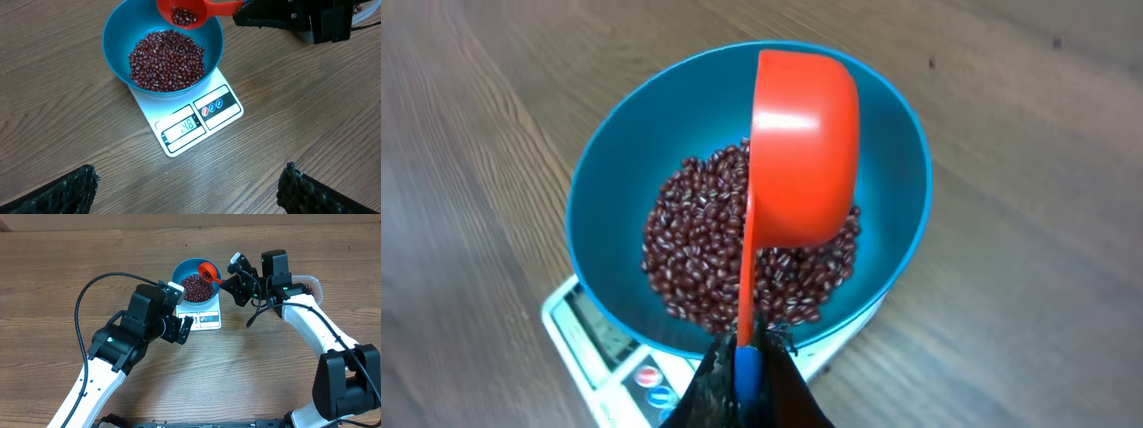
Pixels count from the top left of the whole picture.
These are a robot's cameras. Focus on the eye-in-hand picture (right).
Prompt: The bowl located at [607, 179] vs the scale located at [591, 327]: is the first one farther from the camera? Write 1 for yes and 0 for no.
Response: 0

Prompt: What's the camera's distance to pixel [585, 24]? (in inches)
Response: That's 17.1 inches.

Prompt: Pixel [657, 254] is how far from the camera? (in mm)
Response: The camera is 213 millimetres from pixel [657, 254].

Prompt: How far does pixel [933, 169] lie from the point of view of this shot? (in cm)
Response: About 27.5 centimetres.

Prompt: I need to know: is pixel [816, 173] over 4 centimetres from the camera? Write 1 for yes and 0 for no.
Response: 1

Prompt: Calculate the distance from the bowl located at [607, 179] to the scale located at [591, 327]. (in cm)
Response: I'd say 10.0 centimetres.

